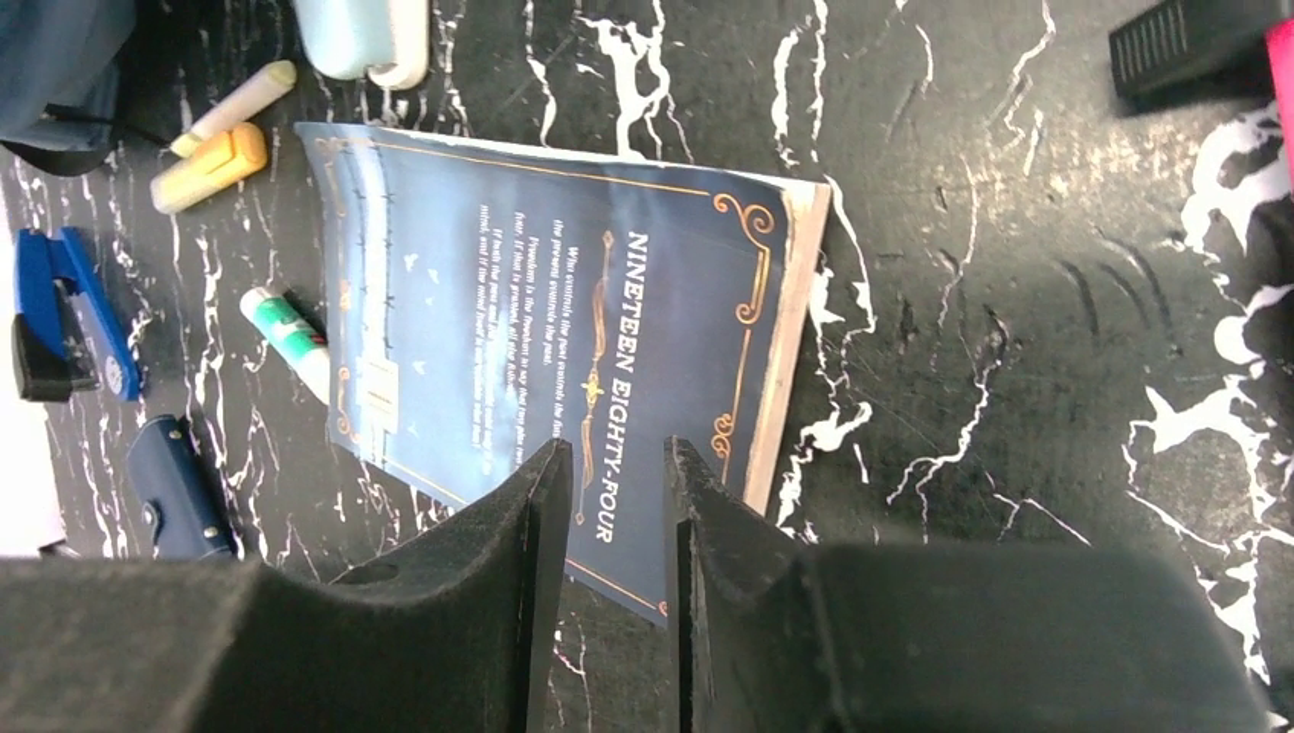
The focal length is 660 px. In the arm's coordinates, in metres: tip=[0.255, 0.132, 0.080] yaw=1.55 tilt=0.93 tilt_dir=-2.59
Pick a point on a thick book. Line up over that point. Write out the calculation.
Thick book: pixel (568, 289)
Where the gripper would land: (718, 416)
Gap right in the picture ≈ -0.053 m
Gap up in the picture ≈ 0.035 m
Picture right, in the arm's axes = (cos(yaw), sin(yaw)) = (cos(1.55), sin(1.55)) = (0.021, 1.000)
Picture up, in the arm's axes = (-sin(yaw), cos(yaw)) = (-1.000, 0.021)
Move = gap right × picture right + gap up × picture up = -0.053 × (0.021, 1.000) + 0.035 × (-1.000, 0.021) = (-0.036, -0.052) m
Goal = tip + move = (0.255, 0.132) + (-0.036, -0.052) = (0.219, 0.080) m
Distance to move = √((-0.036)² + (-0.052)²) = 0.063 m
Lined up already (within 0.02 m)? 0.063 ≥ 0.02, so no
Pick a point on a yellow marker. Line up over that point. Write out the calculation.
Yellow marker: pixel (226, 159)
Where the gripper would land: (718, 416)
Gap right in the picture ≈ -0.283 m
Gap up in the picture ≈ 0.101 m
Picture right, in the arm's axes = (cos(yaw), sin(yaw)) = (cos(1.55), sin(1.55)) = (0.021, 1.000)
Picture up, in the arm's axes = (-sin(yaw), cos(yaw)) = (-1.000, 0.021)
Move = gap right × picture right + gap up × picture up = -0.283 × (0.021, 1.000) + 0.101 × (-1.000, 0.021) = (-0.107, -0.281) m
Goal = tip + move = (0.255, 0.132) + (-0.107, -0.281) = (0.148, -0.149) m
Distance to move = √((-0.107)² + (-0.281)²) = 0.301 m
Lined up already (within 0.02 m)? 0.301 ≥ 0.02, so no
